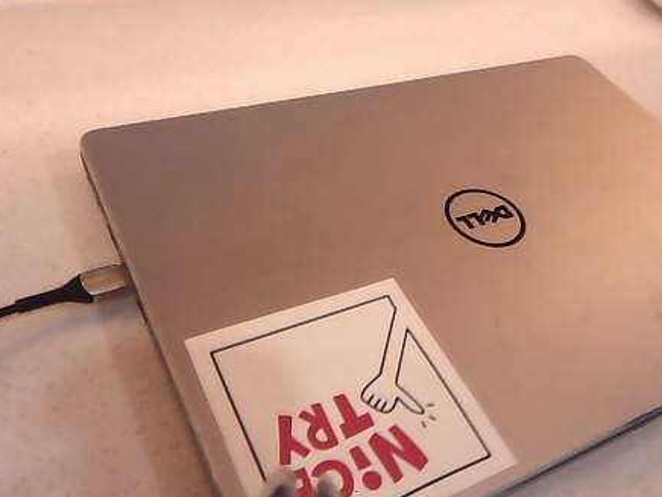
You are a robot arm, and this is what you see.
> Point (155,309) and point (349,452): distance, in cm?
Estimated: 9.1 cm.
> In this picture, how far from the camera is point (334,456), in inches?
9.2 in.
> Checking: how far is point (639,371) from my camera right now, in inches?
10.9 in.
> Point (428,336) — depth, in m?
It's roughly 0.274 m from the lens.
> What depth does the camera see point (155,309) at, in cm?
Looks like 26.5 cm.
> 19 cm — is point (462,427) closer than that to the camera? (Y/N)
N.
